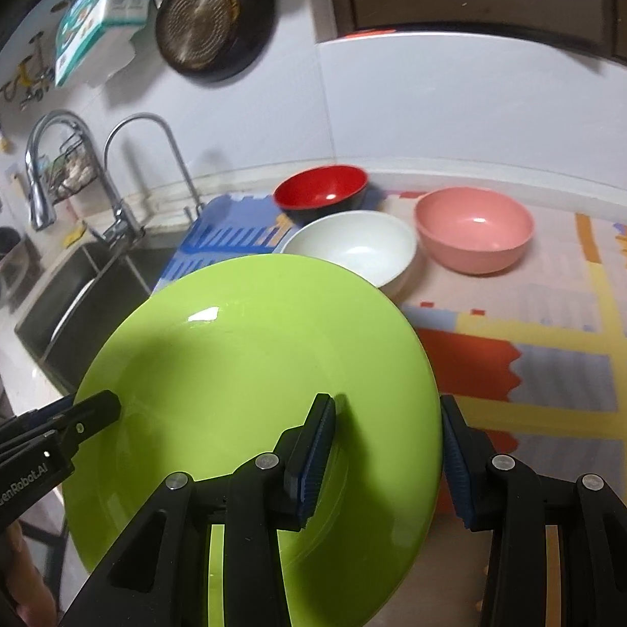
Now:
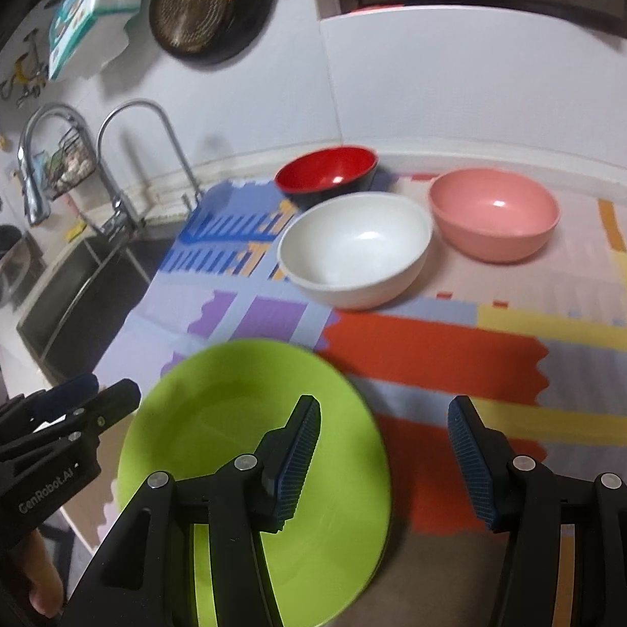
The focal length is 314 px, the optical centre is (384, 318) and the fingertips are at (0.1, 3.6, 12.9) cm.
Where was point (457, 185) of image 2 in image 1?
[440, 203]
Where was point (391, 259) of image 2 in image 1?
[379, 272]
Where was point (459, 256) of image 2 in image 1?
[441, 269]
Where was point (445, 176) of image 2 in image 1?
[430, 195]
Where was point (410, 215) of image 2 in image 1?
[396, 231]
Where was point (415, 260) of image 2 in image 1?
[400, 272]
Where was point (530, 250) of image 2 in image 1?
[506, 263]
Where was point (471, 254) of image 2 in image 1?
[452, 266]
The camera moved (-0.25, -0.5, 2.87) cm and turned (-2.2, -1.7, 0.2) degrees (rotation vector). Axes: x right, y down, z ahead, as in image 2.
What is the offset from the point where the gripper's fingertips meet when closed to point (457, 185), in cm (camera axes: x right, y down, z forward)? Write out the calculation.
Match in image 1: (440, 203)
Lens distortion: too large to triangulate
Depth by eye ~ 29.9 cm
Right of the camera ~ 7.6 cm
Down from the camera ~ -13.9 cm
Offset = (right, down, depth) - fingertips = (7.6, -13.9, 29.9) - (0.1, 3.6, 12.9) = (7.5, -17.5, 17.0) cm
Would the fingertips close on that exact spot? no
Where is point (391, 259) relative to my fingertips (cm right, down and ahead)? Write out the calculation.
Match in image 1: (379, 272)
Lens distortion: small
With the camera's turn undone = (379, 272) rotated by (2.2, 1.7, -0.2) degrees = (388, 260)
Parallax in x = 388 - 391 = -3 px, too small to triangulate
Depth by eye ~ 28.2 cm
Right of the camera = (x - centre x) * depth / focal length = (391 - 384) * 28.2 / 314 = 0.6 cm
Down from the camera = (y - centre y) * depth / focal length = (259 - 318) * 28.2 / 314 = -5.3 cm
Offset = (right, down, depth) - fingertips = (0.6, -5.3, 28.2) - (0.1, 3.6, 12.9) = (0.5, -8.9, 15.3) cm
Would the fingertips close on that exact spot? no
